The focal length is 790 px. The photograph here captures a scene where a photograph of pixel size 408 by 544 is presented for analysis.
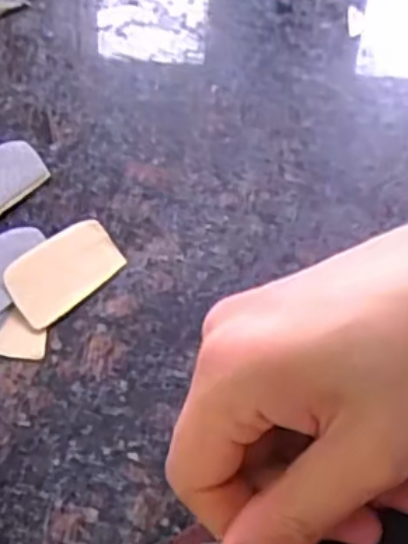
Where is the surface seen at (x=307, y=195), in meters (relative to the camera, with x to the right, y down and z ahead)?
(0.043, -0.031, 0.341)

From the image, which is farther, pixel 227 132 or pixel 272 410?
pixel 227 132

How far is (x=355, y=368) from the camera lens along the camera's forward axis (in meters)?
0.217

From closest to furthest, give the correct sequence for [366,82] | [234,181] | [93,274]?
[93,274]
[234,181]
[366,82]

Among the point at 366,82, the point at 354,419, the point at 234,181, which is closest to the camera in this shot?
the point at 354,419

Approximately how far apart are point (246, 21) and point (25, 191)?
14.3 centimetres

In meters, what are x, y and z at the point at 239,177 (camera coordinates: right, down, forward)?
(0.014, -0.039, 0.344)

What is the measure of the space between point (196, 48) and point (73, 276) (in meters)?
0.136

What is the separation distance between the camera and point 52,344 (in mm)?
293

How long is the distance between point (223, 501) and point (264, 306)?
6.2 centimetres

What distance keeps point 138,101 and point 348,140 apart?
94 mm

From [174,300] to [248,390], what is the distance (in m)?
0.096

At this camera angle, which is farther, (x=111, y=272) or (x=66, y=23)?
(x=66, y=23)

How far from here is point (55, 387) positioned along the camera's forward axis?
0.284m

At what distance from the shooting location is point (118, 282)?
1.020 feet

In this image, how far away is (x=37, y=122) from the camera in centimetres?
35.4

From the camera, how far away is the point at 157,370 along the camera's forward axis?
29.1cm

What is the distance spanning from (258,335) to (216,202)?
0.125 m

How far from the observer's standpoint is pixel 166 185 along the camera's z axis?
13.33 inches

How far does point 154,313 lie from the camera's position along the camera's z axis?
30.5 cm

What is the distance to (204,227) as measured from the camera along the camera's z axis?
32.8cm

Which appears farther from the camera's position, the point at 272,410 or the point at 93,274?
the point at 93,274

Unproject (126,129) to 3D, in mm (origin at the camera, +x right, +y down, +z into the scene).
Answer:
(-34, -62, 354)
